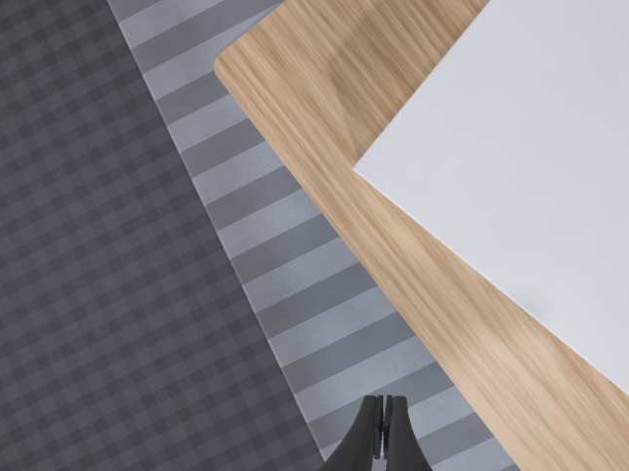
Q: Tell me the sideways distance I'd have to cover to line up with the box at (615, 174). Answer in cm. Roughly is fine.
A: Right: 9 centimetres.
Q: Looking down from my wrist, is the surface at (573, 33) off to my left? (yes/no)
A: No.
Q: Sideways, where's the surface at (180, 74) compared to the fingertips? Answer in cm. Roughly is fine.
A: Left: 12 centimetres.
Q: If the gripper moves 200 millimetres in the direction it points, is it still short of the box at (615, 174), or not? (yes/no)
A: No.
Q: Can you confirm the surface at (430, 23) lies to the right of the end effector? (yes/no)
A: Yes.
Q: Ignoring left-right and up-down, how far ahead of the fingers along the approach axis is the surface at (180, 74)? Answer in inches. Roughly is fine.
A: Approximately 7 inches.
